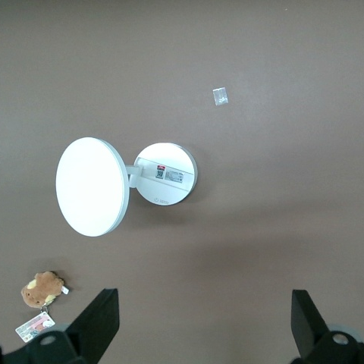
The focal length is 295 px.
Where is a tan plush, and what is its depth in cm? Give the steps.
Position in the image: (43, 288)
Edge pixels: (34, 277), (51, 302)
Apparent size = sqrt((51 - 34)^2 + (302 - 277)^2) = 30 px
True size: about 6.2 cm
Depth = focal length * true size / apparent size = 295 * 6.2 / 30 = 61.0 cm
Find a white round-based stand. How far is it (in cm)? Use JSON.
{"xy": [165, 173], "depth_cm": 55.2}
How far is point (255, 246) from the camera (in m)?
0.590
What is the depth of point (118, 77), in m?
0.560
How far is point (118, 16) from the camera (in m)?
0.544
